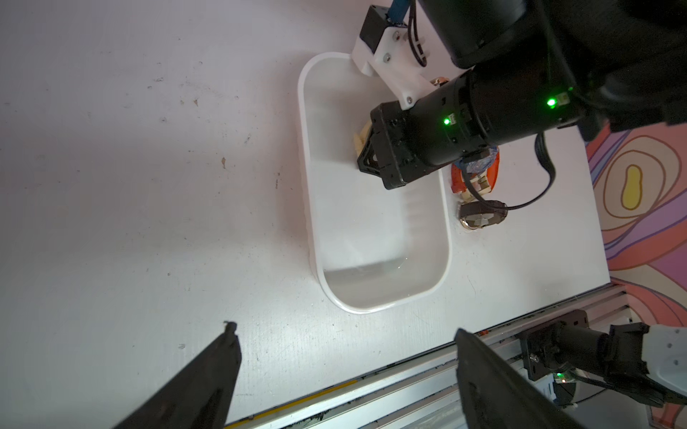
Q: For this photo, is the spot at (247,209) or the spot at (483,82) closer to the camera? Use a full sentence.
A: Of the spot at (247,209) and the spot at (483,82), the shallower in depth is the spot at (483,82).
Q: What's the range from the camera to the spot at (234,131)? Use a full sentence.
A: The range from the camera to the spot at (234,131) is 10.1 inches.
Q: Work out how far the spot at (608,359) is from the camera's viewpoint. Use a full sentence.
A: From where the picture was taken, the spot at (608,359) is about 13.3 inches away.
